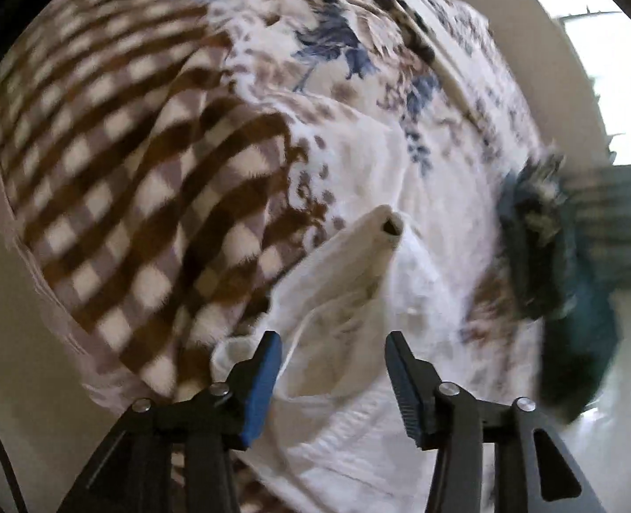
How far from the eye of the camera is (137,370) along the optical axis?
12.4 cm

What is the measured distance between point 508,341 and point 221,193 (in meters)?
0.582

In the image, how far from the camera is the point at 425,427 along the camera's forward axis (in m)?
0.060

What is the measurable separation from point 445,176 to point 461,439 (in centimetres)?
34.5

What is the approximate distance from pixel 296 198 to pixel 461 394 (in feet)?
0.532

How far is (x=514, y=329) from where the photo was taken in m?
0.459

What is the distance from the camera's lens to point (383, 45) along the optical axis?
0.295 meters

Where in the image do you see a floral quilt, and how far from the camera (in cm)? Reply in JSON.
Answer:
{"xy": [351, 54], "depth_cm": 25.3}

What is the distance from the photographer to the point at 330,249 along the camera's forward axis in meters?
0.195

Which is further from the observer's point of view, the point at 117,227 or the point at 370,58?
the point at 370,58

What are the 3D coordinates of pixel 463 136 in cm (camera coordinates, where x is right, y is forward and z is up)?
(25.1, 38.1, 21.1)

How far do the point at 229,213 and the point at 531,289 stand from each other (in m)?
0.581

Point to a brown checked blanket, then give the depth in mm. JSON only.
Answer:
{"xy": [130, 186], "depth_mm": 131}

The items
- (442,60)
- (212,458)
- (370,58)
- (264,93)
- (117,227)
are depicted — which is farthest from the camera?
(442,60)

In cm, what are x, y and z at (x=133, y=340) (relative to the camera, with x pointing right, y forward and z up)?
(-10.5, 12.3, -4.6)

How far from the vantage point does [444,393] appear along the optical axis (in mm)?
68

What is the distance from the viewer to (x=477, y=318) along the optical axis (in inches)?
13.59

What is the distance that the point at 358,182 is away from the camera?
0.233 metres

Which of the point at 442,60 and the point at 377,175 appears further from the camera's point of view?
the point at 442,60
